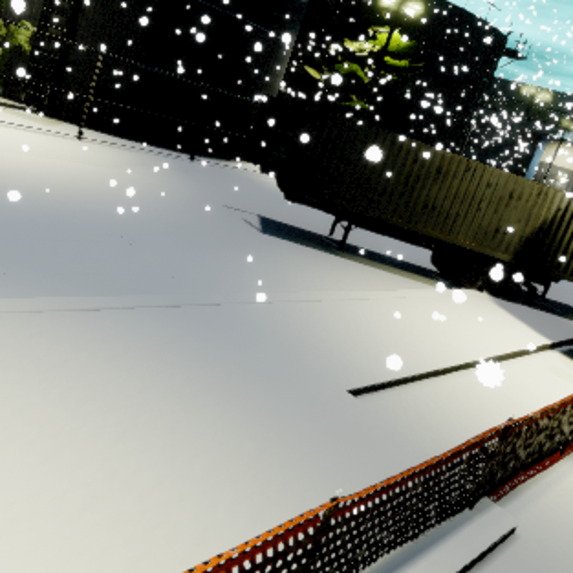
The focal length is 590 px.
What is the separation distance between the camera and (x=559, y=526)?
7.32 metres

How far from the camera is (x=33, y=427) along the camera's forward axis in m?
5.35

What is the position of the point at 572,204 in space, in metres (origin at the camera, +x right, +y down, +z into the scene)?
(8.12, -2.41, 16.77)

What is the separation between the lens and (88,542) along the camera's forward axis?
4.46 metres

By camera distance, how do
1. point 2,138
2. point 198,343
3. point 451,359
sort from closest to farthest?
point 198,343, point 451,359, point 2,138

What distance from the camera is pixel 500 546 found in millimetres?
6528

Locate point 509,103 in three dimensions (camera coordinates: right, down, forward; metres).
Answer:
(29.55, -24.41, 75.82)

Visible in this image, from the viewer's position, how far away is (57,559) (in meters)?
4.25

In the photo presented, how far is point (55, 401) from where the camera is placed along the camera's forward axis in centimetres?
578

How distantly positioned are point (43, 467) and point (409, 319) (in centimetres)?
872

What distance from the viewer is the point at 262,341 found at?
28.8 feet

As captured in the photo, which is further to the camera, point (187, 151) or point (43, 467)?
point (187, 151)

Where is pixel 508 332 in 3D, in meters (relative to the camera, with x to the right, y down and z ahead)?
(5.17, 0.99, 14.17)

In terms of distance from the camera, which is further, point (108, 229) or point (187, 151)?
point (187, 151)

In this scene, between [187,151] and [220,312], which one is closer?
[220,312]

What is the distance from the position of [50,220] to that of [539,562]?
31.2 ft

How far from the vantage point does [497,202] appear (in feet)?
54.4

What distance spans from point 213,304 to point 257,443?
11.3 ft

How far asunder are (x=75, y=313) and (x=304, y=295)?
15.9ft

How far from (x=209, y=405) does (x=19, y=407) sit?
6.54 ft

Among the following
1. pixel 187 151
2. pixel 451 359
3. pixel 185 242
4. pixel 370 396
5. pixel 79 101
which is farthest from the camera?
pixel 187 151

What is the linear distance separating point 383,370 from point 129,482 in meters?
5.08

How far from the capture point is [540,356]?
13808 mm
